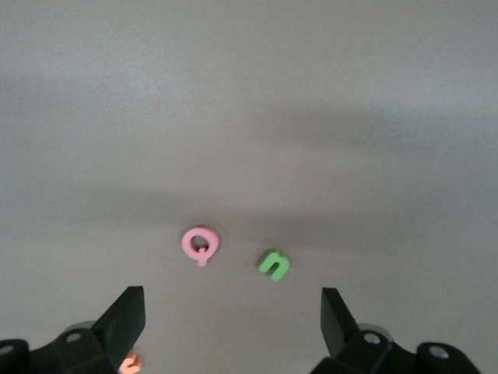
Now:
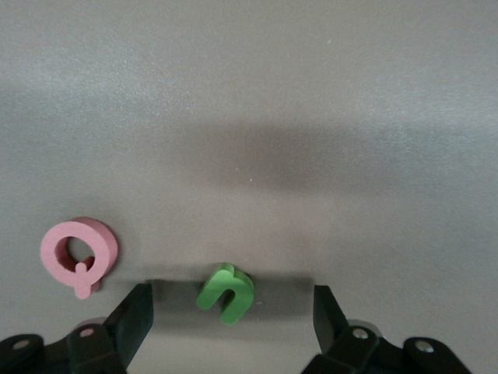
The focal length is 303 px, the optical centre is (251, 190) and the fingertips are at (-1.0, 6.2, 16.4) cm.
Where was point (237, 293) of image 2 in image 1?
[281, 263]
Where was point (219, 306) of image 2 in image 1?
[270, 271]
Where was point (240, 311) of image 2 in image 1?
[282, 273]
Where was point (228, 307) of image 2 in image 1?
[275, 271]
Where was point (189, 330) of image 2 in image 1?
[253, 283]
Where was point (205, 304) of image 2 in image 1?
[263, 269]
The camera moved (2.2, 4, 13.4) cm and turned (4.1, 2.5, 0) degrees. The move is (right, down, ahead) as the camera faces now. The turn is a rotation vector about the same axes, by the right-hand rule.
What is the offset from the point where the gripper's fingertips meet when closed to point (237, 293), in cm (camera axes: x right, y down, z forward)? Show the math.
Match in image 1: (281, 263)
Lens distortion: small
Without the rotation = (281, 263) rotated by (-4.1, -2.5, 0) degrees = (268, 286)
Disparity in x = 268 - 237 = 31 px
Pixels from centre = 268 - 251 = 17 px
Depth = (focal length · move right - pixels from centre · move ahead) / disparity = (303 · 2.2 - 17 · 13.4) / 31 = (666.6 - 227.8) / 31 = 438.8 / 31 = 14.2 cm
Right of the camera = (x - centre x) · depth / focal length = (237 - 251) · 14.2 / 303 = -0.7 cm
Down from the camera = (y - centre y) · depth / focal length = (293 - 190) · 14.2 / 303 = 4.8 cm
From the fingertips = (right, down, depth) - fingertips = (-0.7, 4.8, 14.2) - (-1.0, 6.2, 16.4) = (0.3, -1.4, -2.2) cm
Is that point where the fingertips would close? maybe
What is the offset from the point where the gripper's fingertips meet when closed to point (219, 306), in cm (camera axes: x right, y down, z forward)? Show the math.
Match in image 1: (270, 271)
Lens distortion: small
Without the rotation = (270, 271) rotated by (-4.1, -2.5, 0) degrees = (257, 295)
Disparity in x = 257 - 219 = 38 px
Pixels from centre = 257 - 251 = 6 px
Depth = (focal length · move right - pixels from centre · move ahead) / disparity = (303 · 2.2 - 6 · 13.4) / 38 = (666.6 - 80.4) / 38 = 586.2 / 38 = 15.4 cm
Right of the camera = (x - centre x) · depth / focal length = (219 - 251) · 15.4 / 303 = -1.6 cm
Down from the camera = (y - centre y) · depth / focal length = (306 - 190) · 15.4 / 303 = 5.9 cm
From the fingertips = (right, down, depth) - fingertips = (-1.6, 5.9, 15.4) - (-1.0, 6.2, 16.4) = (-0.6, -0.3, -1.0) cm
Is that point where the fingertips would close? yes
